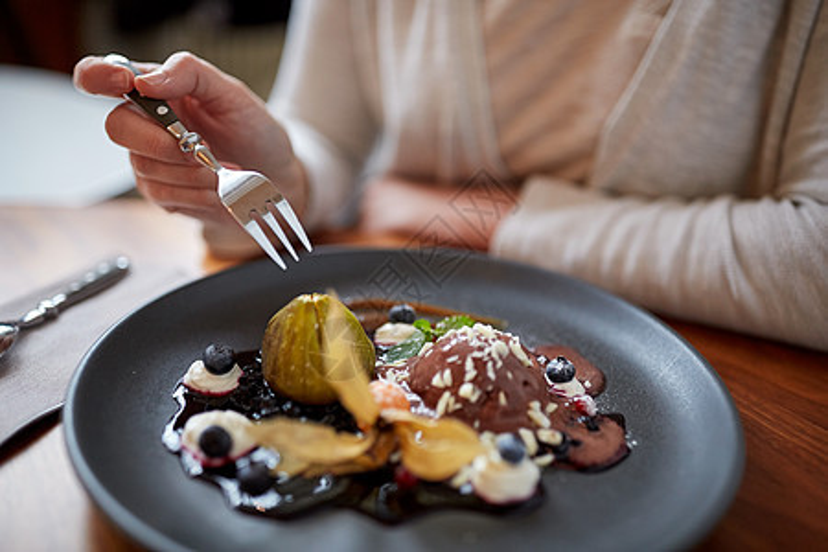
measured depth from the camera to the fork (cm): 46.2
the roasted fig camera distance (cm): 42.8
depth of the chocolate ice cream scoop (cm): 41.0
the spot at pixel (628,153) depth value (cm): 57.2
